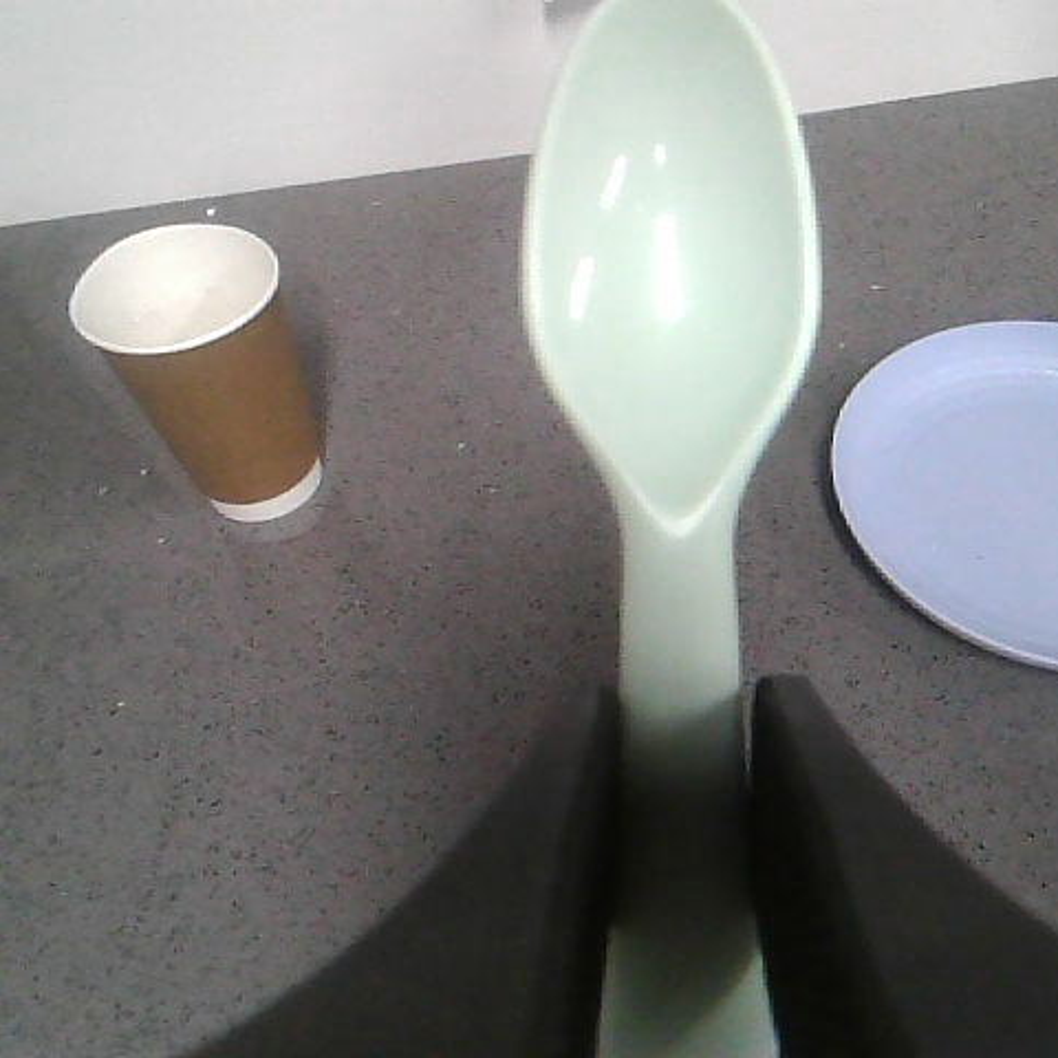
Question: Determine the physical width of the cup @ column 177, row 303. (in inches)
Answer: Just about 3.1 inches.

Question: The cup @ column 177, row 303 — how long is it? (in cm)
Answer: Around 14.4 centimetres long.

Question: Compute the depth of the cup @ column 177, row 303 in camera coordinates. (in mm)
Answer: 519 millimetres.

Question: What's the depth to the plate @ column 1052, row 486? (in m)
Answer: It's 0.557 metres away.

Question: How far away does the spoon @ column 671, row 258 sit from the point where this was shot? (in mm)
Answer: The camera is 138 millimetres from the spoon @ column 671, row 258.

